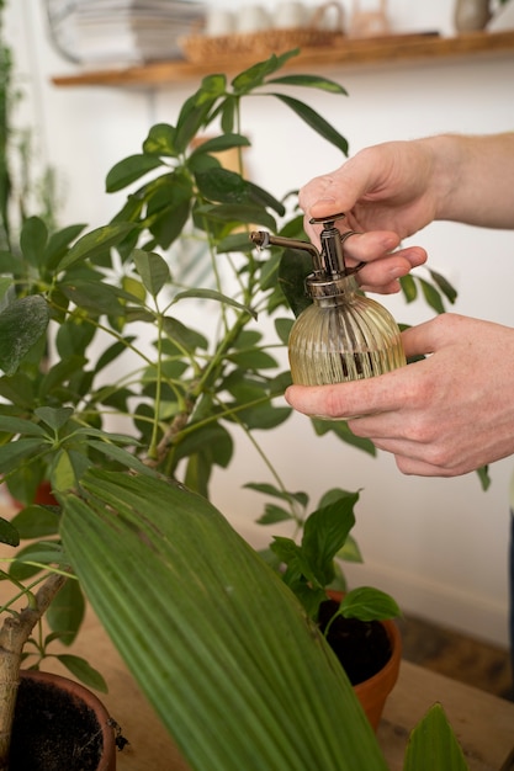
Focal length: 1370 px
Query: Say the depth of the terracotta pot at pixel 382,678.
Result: Around 123.1 cm.
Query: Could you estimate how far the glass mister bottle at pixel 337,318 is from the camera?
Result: It's roughly 110.8 cm from the lens.
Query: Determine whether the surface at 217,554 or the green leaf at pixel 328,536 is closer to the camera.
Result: That would be the surface at 217,554.
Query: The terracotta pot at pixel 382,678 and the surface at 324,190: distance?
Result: Just about 44.6 cm.
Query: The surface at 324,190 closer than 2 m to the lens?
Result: Yes.
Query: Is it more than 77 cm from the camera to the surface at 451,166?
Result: Yes.
